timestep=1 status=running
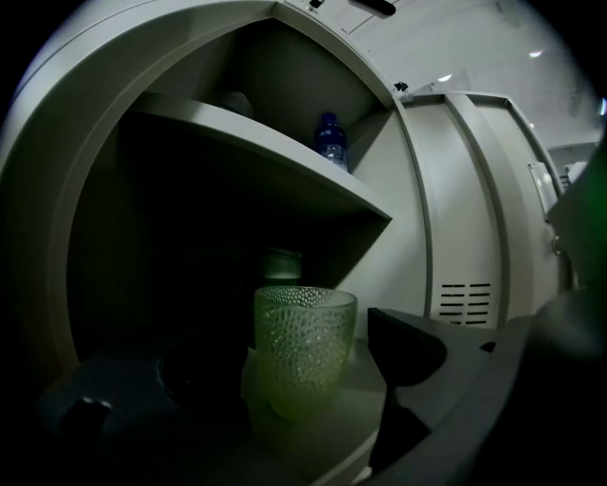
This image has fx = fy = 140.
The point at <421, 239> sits 0.154 meters from the camera.
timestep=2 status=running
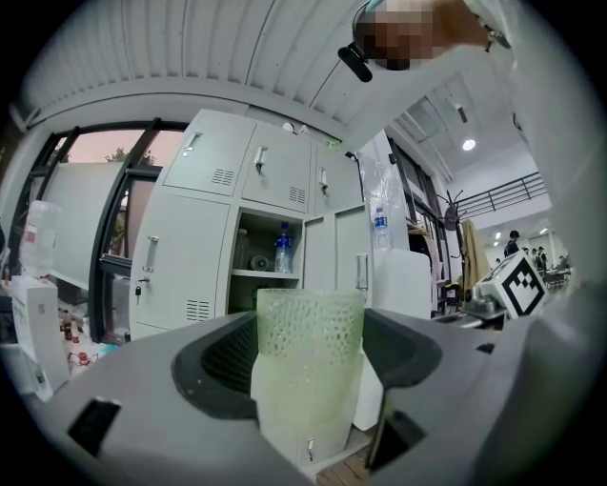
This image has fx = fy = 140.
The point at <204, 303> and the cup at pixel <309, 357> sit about 0.437 meters from each other.
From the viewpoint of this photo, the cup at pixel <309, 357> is 0.064 meters away.
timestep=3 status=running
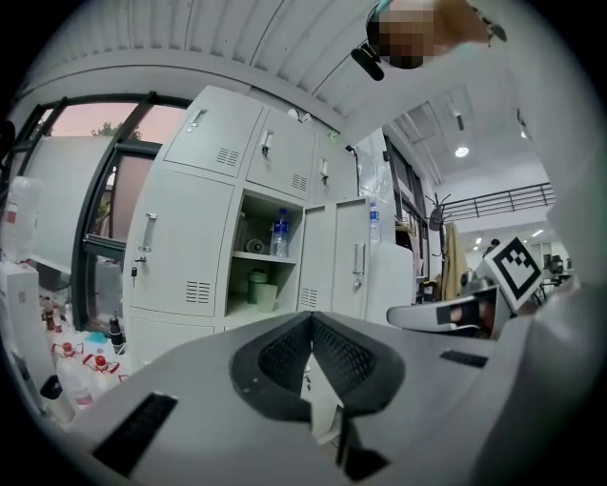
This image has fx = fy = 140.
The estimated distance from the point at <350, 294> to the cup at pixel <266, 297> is 0.300 meters.
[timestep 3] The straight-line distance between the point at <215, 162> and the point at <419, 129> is 5.608 meters.
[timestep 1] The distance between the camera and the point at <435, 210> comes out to 0.139 meters.
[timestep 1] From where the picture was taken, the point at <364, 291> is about 0.210 meters away.
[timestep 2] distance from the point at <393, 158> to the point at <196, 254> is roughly 2.876 meters
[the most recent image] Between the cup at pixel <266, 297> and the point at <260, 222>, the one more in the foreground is the cup at pixel <266, 297>.
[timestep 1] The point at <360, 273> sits 0.221 meters from the camera.
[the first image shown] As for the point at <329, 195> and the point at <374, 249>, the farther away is the point at <374, 249>.
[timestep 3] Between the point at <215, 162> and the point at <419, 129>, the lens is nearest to the point at <215, 162>.
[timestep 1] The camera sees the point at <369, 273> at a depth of 0.209 meters.
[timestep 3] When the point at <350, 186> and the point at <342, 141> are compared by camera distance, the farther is the point at <342, 141>.
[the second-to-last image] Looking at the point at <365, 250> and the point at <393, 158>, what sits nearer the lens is the point at <365, 250>.
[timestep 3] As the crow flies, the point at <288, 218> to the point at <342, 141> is 1.573 meters.
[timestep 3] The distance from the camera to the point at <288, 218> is 0.681 meters.
